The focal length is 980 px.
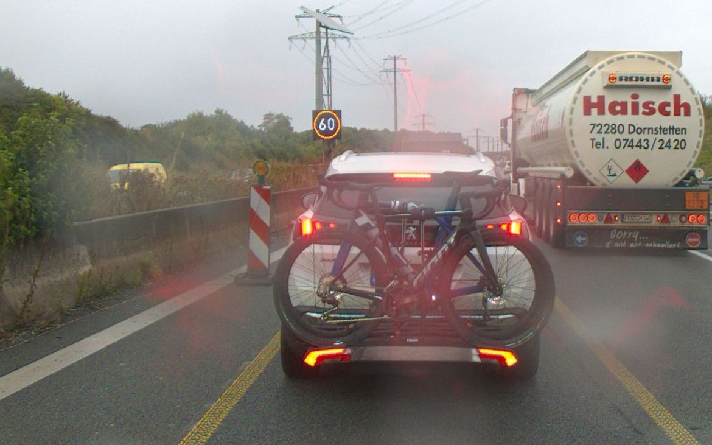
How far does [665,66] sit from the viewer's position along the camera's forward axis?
51.6 feet

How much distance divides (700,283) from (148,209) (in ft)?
24.8

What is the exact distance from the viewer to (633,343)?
8.33 meters

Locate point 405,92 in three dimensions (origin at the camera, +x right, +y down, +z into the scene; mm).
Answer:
(292, -726, 5763)

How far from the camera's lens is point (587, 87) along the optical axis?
52.0 ft

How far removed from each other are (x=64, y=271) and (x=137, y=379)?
12.0 feet

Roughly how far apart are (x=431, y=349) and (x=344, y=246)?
1.06 m

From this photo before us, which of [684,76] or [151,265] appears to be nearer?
[151,265]

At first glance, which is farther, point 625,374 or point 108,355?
point 108,355

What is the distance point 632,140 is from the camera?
15.7 meters

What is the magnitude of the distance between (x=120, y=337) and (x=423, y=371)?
3969 mm

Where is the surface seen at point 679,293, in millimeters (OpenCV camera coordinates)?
(3819, 811, 11392)

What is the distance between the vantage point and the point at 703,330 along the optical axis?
904 cm

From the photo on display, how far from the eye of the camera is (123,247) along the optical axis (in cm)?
1224

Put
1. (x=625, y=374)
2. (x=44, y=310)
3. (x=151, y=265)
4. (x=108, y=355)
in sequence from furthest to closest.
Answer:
(x=151, y=265)
(x=44, y=310)
(x=108, y=355)
(x=625, y=374)

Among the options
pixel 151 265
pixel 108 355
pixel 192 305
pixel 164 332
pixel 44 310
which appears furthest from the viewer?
pixel 151 265

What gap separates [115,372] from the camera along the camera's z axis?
7.31 metres

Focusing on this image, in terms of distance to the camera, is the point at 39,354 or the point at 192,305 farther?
the point at 192,305

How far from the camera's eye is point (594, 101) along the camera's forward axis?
15819mm

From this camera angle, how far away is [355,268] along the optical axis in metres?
6.17

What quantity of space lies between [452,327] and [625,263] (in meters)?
10.4

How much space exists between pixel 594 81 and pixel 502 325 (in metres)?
11.0

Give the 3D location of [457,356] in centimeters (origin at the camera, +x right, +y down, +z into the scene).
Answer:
(58, 73, 564)
